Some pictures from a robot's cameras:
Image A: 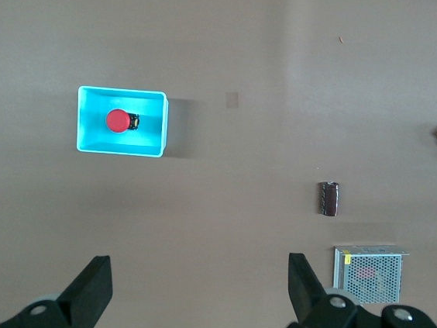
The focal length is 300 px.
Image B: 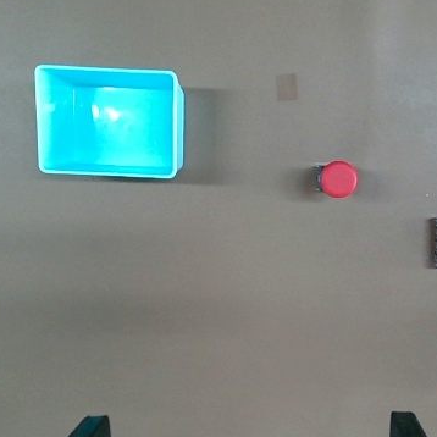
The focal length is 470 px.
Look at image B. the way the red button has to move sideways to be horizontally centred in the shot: left.
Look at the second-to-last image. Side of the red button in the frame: left.
